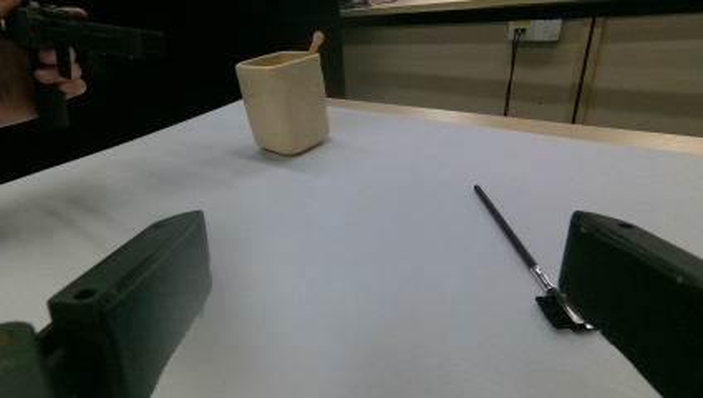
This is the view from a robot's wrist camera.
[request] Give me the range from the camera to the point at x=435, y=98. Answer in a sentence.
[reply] In this image, the depth of the point at x=435, y=98 is roughly 159.8cm.
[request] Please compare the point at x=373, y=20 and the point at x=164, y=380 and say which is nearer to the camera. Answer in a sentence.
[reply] Comparing the point at x=373, y=20 and the point at x=164, y=380, the smaller distance from the camera belongs to the point at x=164, y=380.
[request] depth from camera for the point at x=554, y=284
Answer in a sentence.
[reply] Seen from the camera, the point at x=554, y=284 lies at a depth of 22.6cm.
